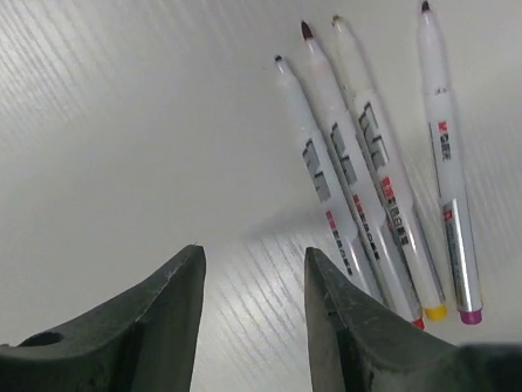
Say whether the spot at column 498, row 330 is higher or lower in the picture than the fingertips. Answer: lower
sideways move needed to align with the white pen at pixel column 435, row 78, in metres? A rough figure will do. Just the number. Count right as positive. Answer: 0.06
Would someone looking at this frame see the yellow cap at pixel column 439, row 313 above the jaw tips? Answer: no
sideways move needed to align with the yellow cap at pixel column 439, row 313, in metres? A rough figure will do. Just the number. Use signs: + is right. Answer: 0.07
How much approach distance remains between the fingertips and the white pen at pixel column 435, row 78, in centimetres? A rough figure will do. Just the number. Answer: 6
